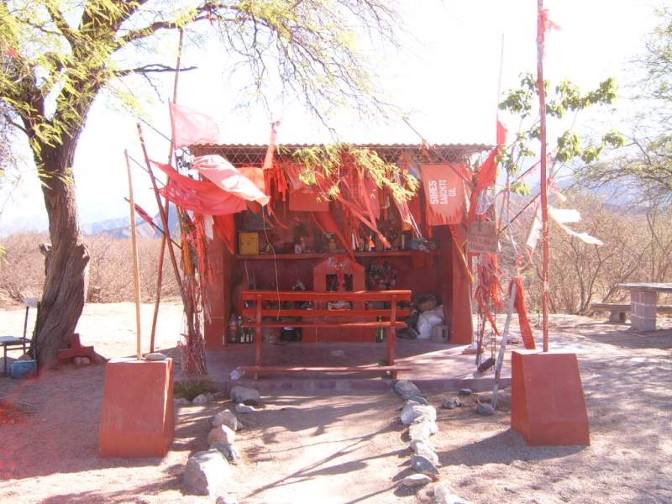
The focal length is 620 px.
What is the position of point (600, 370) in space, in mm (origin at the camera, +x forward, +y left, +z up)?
(7773, -3330, -1487)

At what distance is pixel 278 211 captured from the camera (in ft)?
33.2

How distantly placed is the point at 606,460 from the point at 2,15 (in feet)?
17.5

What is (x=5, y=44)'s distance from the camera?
4.30 meters

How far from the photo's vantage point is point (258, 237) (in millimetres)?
9914

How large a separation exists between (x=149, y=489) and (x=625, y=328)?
35.0 feet

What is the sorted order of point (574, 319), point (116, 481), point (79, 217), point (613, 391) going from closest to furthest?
point (116, 481) < point (613, 391) < point (79, 217) < point (574, 319)

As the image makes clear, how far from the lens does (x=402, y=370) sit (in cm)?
738

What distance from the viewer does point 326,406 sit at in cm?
645

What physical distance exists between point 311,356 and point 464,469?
4279 mm

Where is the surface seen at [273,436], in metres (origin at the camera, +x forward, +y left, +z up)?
(5.48, 0.56, -1.64)

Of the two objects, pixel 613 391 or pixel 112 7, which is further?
pixel 613 391

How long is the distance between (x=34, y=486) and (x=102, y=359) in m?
4.72

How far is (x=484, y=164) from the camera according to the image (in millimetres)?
7617

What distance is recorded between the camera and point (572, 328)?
12211 millimetres

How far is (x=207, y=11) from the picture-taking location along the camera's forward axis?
7.16 metres

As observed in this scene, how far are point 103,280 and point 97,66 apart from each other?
46.8 feet

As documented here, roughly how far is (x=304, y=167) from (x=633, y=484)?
5.00 m

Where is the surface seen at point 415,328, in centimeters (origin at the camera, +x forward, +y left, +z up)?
(1002, -129, -124)

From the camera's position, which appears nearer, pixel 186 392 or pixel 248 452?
pixel 248 452

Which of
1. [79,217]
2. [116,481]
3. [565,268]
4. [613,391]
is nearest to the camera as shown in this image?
[116,481]

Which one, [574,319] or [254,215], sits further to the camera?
[574,319]

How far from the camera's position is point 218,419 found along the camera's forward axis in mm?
5465
